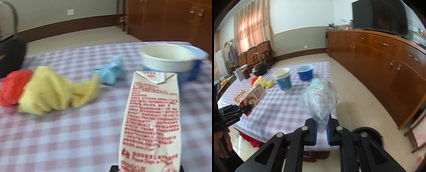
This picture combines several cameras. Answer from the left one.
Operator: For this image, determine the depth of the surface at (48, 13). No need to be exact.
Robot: 2369 millimetres
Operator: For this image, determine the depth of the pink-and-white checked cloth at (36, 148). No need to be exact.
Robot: 220 millimetres
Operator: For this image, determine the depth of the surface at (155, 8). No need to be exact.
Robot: 1630 millimetres
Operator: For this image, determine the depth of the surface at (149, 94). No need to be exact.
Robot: 124 millimetres
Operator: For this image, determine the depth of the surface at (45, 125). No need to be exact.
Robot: 257 millimetres
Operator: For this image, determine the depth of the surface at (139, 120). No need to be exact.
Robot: 106 millimetres
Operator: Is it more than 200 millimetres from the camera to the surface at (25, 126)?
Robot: yes
